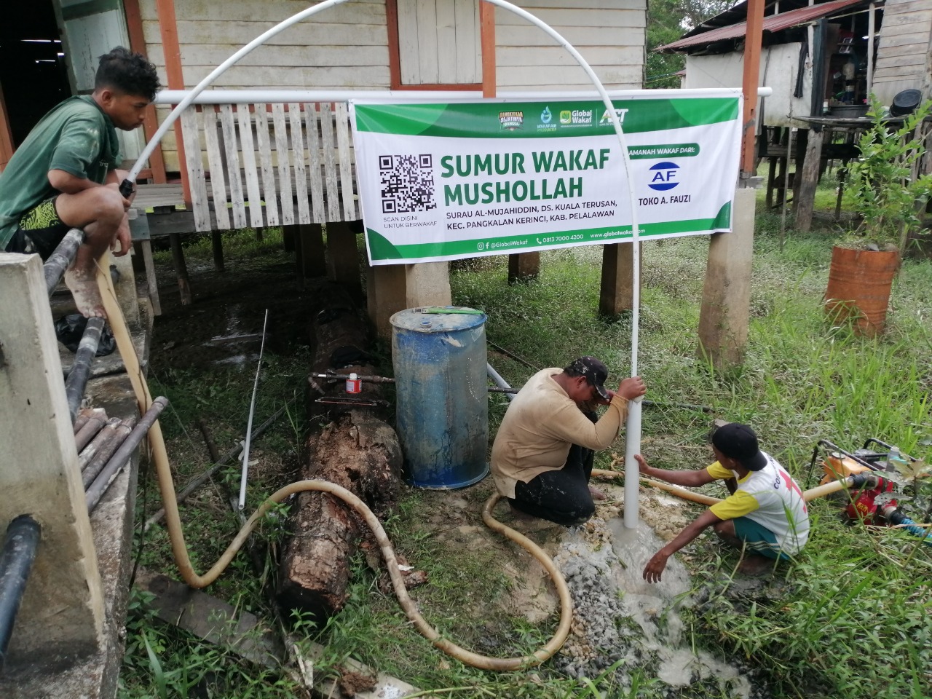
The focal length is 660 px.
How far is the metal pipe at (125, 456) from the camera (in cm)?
212.9
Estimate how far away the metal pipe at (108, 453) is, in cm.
226.8
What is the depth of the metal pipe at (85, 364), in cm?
195.4
